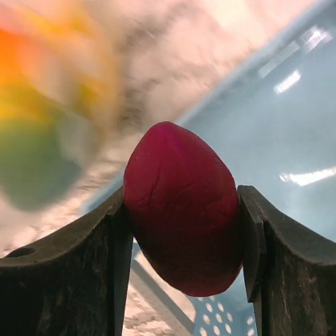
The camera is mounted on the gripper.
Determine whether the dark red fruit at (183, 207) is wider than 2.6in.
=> no
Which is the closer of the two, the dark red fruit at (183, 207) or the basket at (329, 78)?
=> the dark red fruit
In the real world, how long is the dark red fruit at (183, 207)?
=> about 2.7in
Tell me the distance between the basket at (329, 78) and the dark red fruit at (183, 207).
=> about 9.2in
